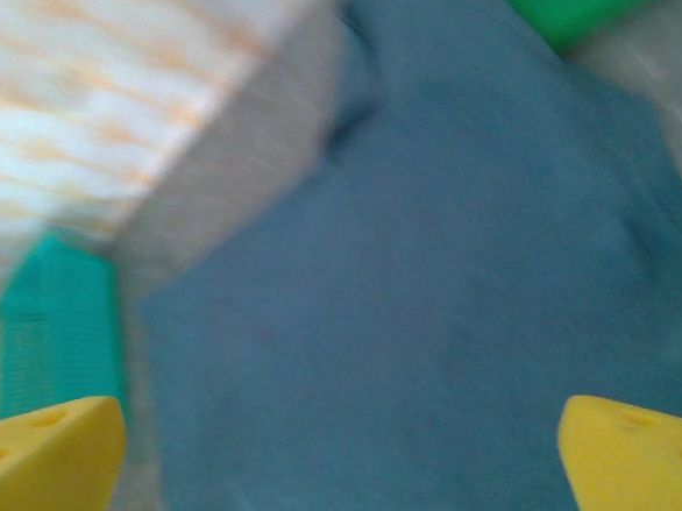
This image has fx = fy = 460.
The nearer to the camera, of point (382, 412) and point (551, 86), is point (551, 86).
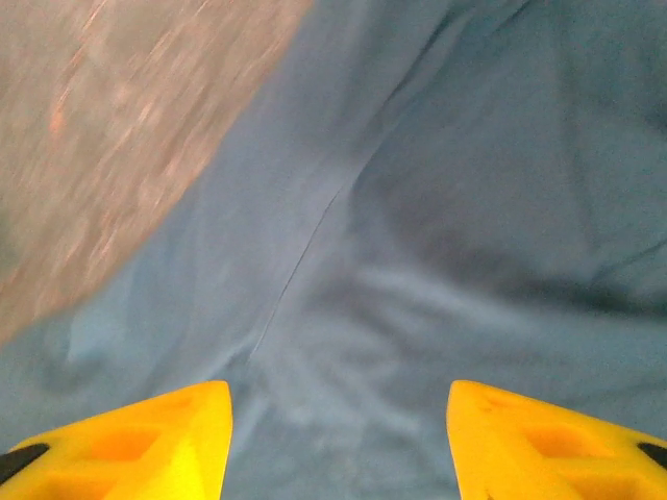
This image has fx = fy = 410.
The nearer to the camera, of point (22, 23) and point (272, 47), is point (272, 47).
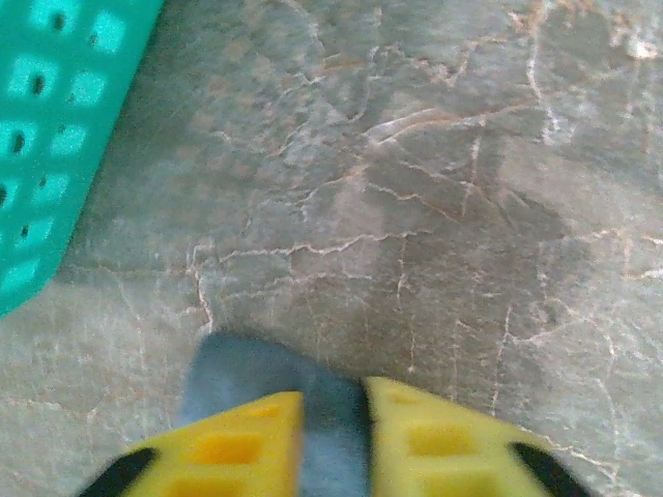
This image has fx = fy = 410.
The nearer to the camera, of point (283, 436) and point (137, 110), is point (283, 436).
